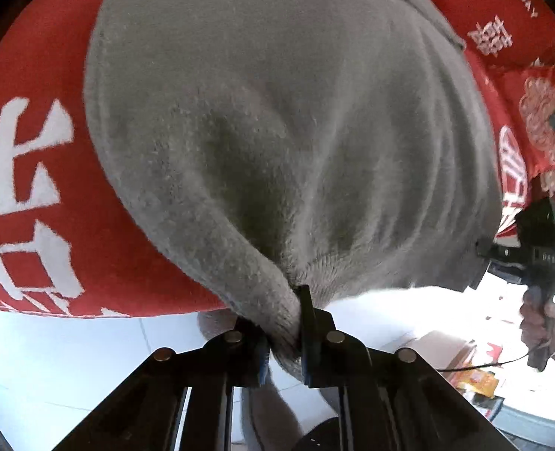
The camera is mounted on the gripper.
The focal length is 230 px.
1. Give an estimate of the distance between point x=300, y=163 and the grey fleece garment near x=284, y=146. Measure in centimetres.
Roughly 1.3 centimetres.
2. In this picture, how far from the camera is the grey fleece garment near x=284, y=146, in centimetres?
The camera is 11.3 centimetres from the grey fleece garment near x=284, y=146.
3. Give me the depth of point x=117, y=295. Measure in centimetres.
Close to 15.4 centimetres.
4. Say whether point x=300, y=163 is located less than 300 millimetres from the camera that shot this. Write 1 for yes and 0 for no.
1
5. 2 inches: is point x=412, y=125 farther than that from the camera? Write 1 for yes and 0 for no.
1
